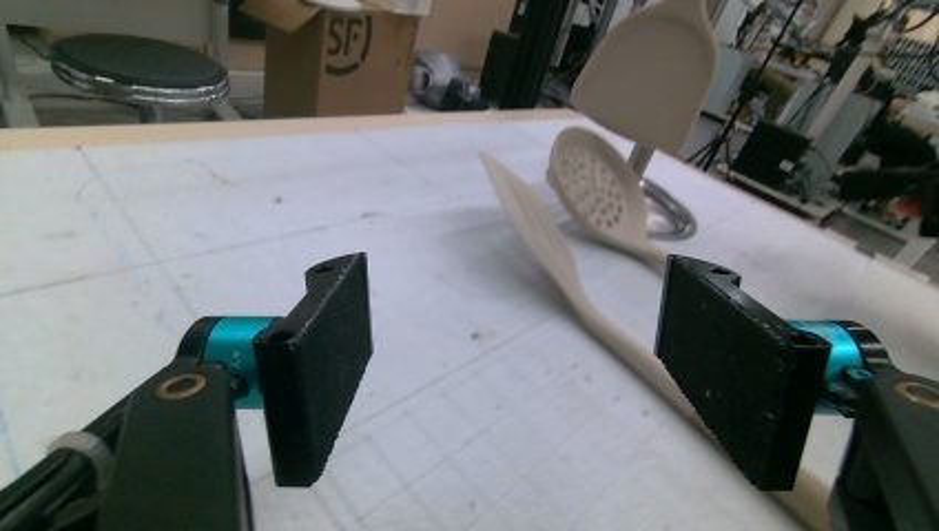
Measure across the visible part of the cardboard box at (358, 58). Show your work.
Actual size ~ 53.6 cm
Endpoints: (266, 58), (410, 58)
Size in the image = 410 - 266 = 144 px
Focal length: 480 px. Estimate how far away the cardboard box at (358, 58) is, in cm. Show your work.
Depth = focal length * actual size / size in the image = 480 * 53.6 / 144 = 178.7 cm
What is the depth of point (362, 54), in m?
1.719
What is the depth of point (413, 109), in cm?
239.3
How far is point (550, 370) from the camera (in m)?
0.237
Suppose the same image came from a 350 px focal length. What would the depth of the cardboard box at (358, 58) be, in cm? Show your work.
Depth = focal length * actual size / size in the image = 350 * 53.6 / 144 = 130.3 cm
